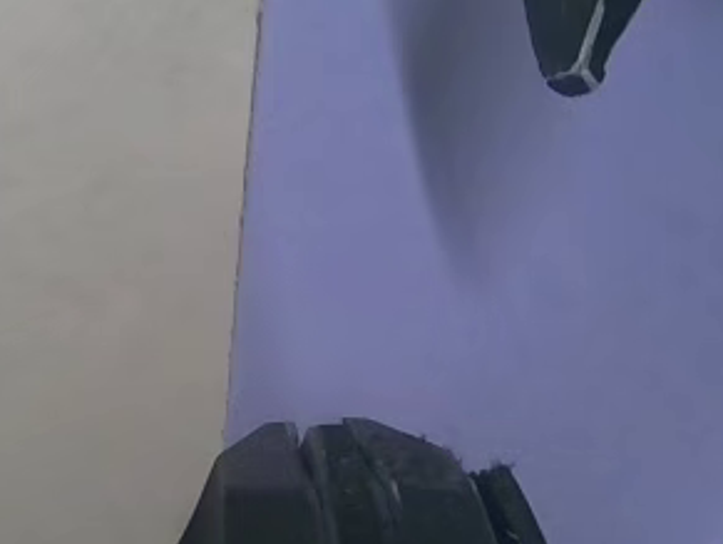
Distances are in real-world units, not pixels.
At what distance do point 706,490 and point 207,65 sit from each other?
0.272 feet

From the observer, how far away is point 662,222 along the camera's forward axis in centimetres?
11.5

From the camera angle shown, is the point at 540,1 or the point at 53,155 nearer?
the point at 540,1

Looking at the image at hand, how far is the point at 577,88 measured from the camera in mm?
96

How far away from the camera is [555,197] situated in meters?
0.116

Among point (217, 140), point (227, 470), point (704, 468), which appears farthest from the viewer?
point (217, 140)

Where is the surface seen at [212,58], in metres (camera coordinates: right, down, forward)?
(-0.021, -0.029, 0.137)

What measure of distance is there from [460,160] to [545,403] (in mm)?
33

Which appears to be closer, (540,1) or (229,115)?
(540,1)

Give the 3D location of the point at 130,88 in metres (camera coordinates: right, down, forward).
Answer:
(-0.032, -0.025, 0.135)

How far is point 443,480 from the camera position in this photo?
0.244 ft

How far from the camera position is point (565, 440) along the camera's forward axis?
0.099 m

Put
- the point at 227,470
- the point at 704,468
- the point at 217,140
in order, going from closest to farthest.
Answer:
the point at 227,470, the point at 704,468, the point at 217,140

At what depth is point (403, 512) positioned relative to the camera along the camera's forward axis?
6.9cm

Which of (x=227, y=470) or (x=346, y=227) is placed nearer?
(x=227, y=470)

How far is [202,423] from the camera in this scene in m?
0.105

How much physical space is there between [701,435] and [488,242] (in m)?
0.030

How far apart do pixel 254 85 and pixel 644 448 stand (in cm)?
6.8

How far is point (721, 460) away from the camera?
0.330 feet

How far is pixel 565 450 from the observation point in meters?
0.099

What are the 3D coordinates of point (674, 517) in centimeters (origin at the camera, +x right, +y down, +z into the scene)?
(3.0, 2.4, 9.6)
